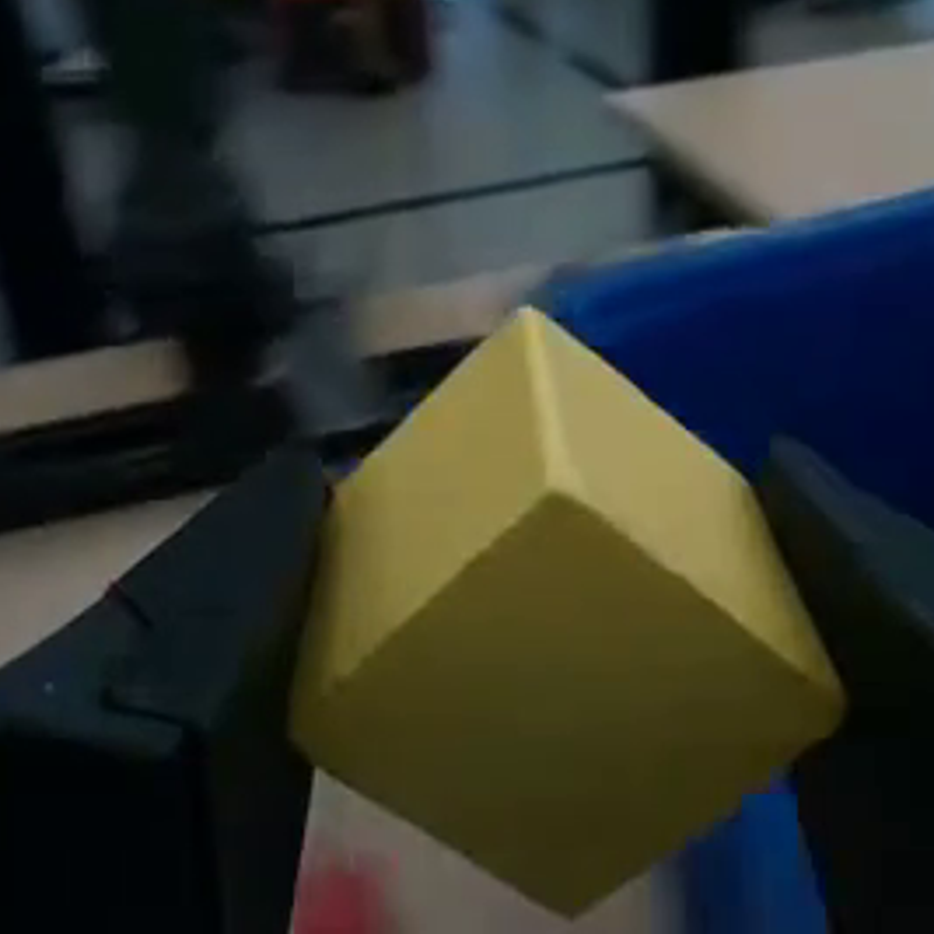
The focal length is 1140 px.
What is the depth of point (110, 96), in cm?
55.4
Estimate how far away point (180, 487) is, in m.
0.62
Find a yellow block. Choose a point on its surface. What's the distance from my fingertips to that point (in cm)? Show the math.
Where the fingertips would meet: pixel (521, 502), depth ≈ 10.9 cm
Yellow block: pixel (564, 673), depth ≈ 8.2 cm
Ahead = object depth − fingertip depth = 8.2 − 10.9 = -2.7 cm
Right of the fingertips ≈ 0.1 cm
Down from the fingertips ≈ 0.8 cm
Distance = √(ahead² + right² + down²) = √((-2.7)² + 0.1² + 0.8²) = 2.8 cm
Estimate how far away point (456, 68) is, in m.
3.56
